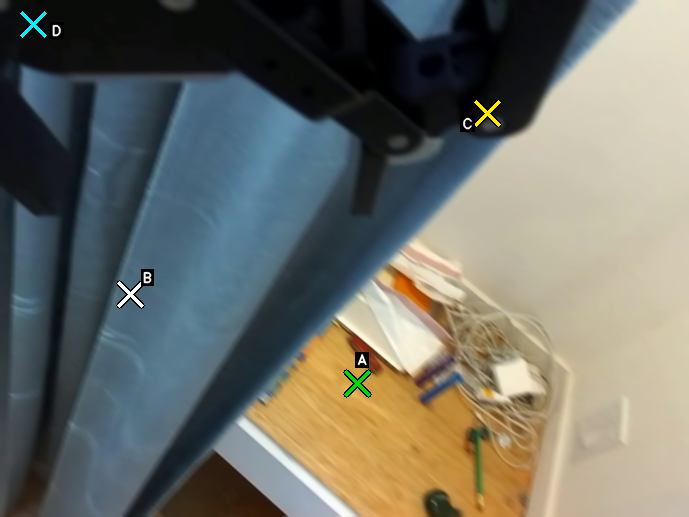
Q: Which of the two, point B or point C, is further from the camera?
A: Point B.
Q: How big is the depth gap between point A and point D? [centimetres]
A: 89.6 centimeters.
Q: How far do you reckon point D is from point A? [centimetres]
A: 93.8 centimeters.
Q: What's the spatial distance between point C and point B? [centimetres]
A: 34.0 centimeters.
